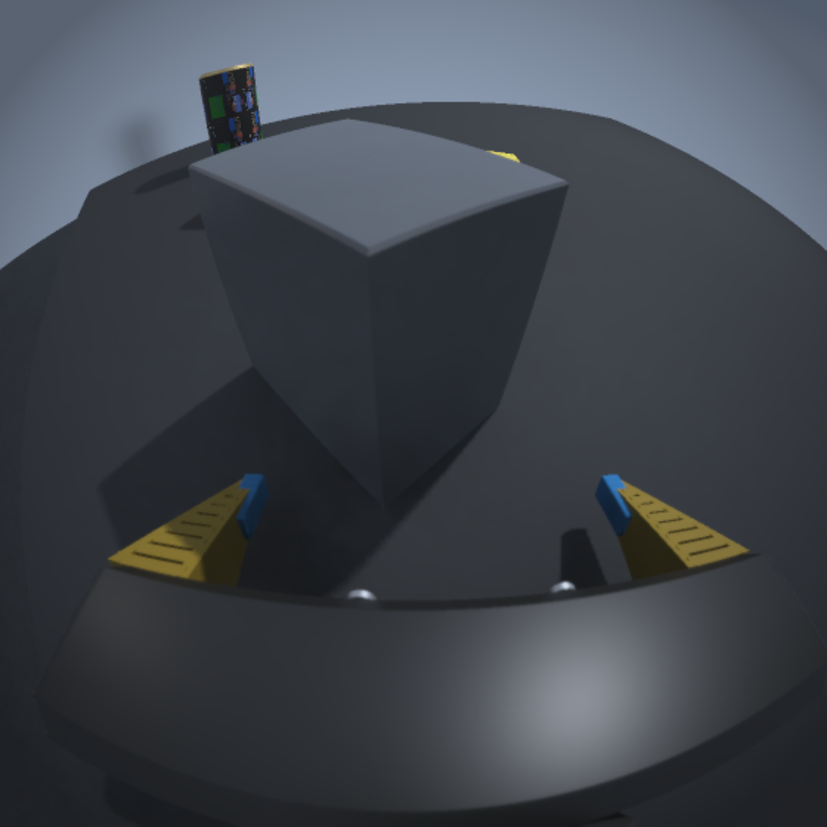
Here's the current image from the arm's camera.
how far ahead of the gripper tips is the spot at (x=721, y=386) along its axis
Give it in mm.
about 63 mm
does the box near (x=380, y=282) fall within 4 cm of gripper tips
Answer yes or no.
no
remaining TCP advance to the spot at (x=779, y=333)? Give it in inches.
about 4.9 in
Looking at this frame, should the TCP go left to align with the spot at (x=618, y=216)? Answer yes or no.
no
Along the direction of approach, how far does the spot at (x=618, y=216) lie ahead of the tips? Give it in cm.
about 25.0 cm
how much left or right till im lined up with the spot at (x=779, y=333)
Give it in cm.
right 30.3 cm
